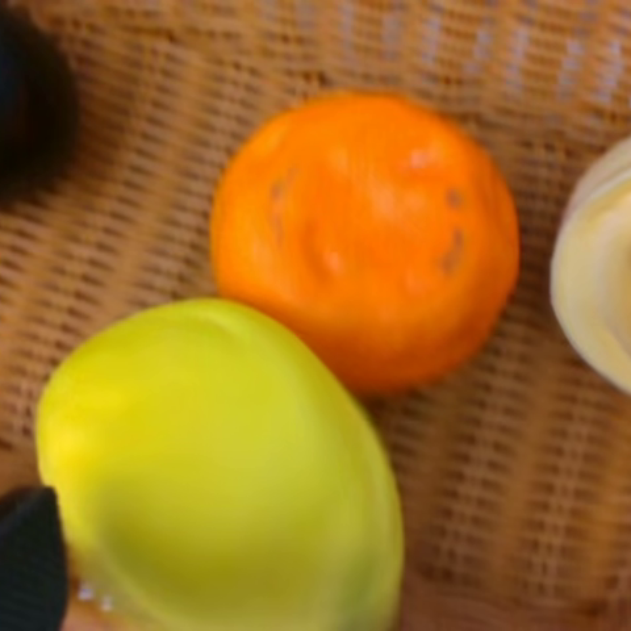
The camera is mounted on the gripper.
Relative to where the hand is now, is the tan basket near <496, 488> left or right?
right
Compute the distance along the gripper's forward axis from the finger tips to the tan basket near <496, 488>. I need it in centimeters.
9.2
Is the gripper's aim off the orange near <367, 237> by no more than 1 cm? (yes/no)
no
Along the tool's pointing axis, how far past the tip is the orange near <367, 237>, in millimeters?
72
